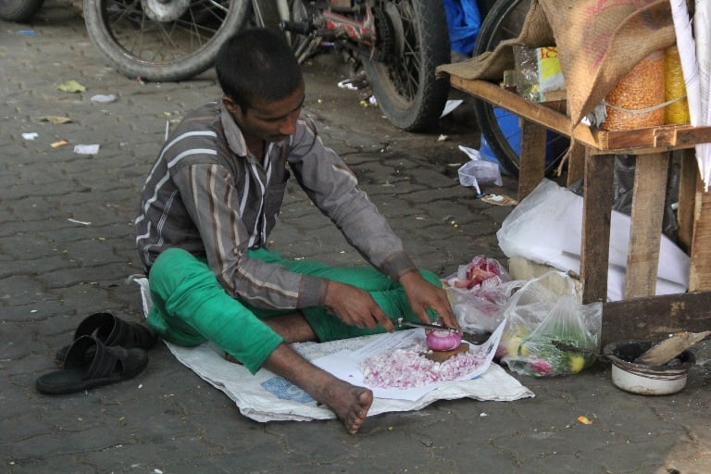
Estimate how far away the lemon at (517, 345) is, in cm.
621.9
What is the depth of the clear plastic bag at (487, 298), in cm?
683.6
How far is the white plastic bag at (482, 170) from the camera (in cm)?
973.4
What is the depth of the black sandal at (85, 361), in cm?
600.4
